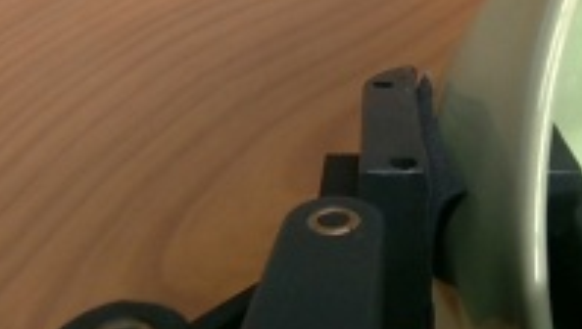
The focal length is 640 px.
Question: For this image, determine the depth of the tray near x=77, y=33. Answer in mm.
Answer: approximately 171 mm

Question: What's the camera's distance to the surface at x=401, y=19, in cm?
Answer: approximately 18.5 cm

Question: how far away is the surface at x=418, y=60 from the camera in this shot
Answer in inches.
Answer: approximately 7.3 in

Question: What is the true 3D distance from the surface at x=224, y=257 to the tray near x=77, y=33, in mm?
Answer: approximately 69 mm

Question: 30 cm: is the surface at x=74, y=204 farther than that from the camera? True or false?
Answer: false

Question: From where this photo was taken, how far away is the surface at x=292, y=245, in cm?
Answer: approximately 7.0 cm

